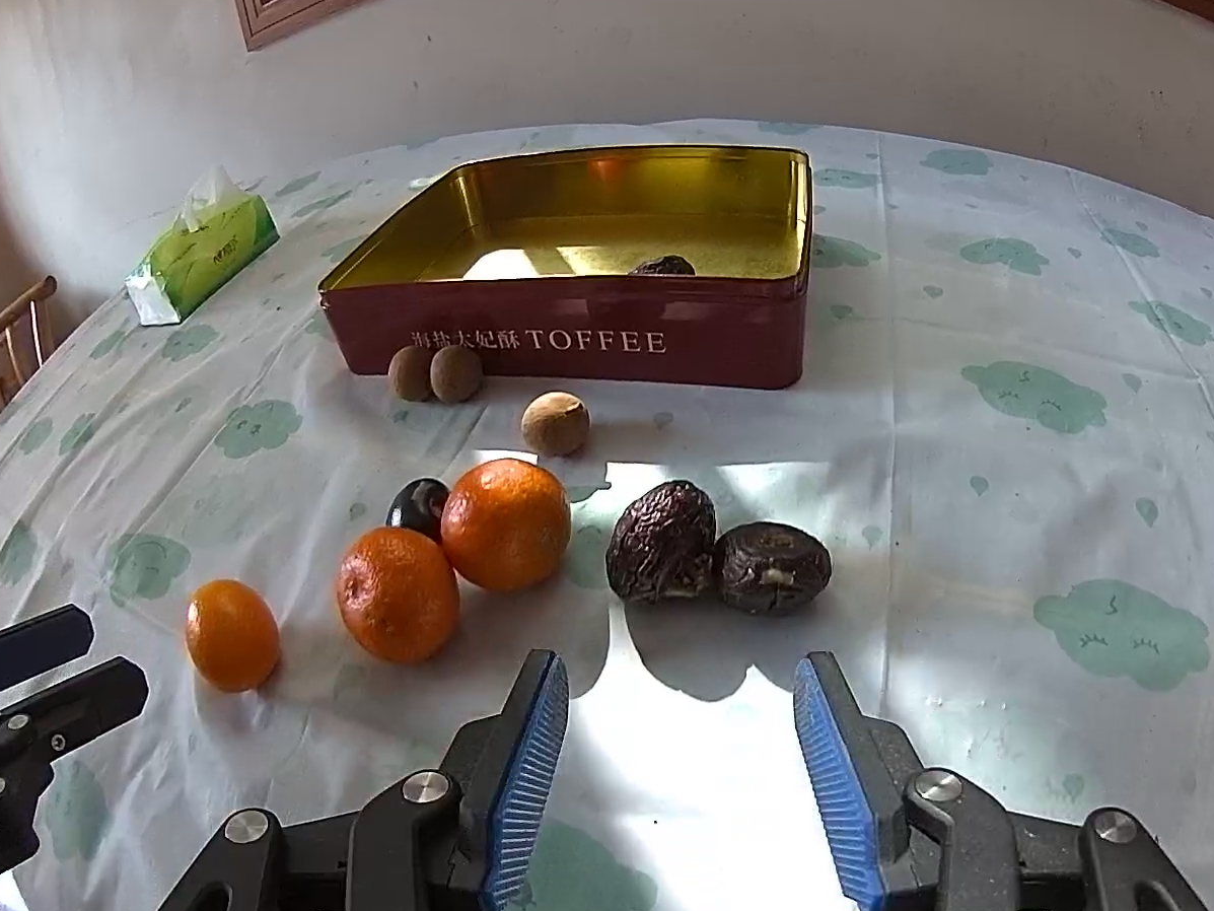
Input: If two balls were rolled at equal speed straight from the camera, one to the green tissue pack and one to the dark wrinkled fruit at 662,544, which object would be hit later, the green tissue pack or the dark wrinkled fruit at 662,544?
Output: the green tissue pack
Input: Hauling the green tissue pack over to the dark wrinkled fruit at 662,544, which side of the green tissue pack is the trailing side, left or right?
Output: left
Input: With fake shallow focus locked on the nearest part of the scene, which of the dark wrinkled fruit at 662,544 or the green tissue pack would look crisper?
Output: the dark wrinkled fruit
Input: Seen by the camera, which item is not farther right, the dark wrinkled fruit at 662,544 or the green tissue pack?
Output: the green tissue pack
